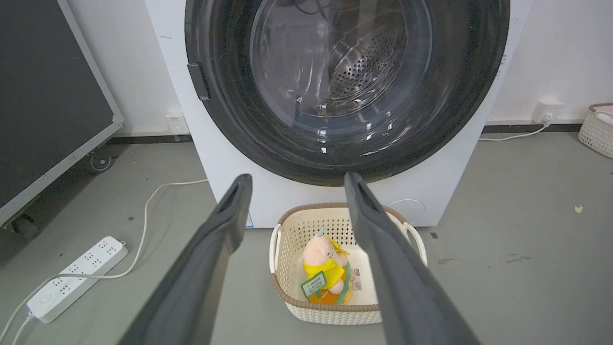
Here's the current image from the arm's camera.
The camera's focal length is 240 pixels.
Q: Give me the range from the camera to the point at (390, 109).
A: Around 0.464 m.
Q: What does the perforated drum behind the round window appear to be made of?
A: The perforated drum appears to be made of metal.
Q: the depth at the point at (143, 207)?
A: Around 0.838 m.
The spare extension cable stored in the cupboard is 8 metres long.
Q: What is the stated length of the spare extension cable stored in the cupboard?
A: The spare extension cable is stated to be 8 metres long.
Q: distance camera the black wheeled panel seen at (48, 96)
A: Around 0.746 m.
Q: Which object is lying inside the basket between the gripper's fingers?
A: A small doll-like toy with yellow on it is lying inside the basket.
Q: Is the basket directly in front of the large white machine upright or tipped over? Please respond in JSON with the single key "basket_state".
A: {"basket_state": "upright"}
Q: Let me know the depth of the perforated steel drum seen at (364, 72).
A: Around 0.451 m.
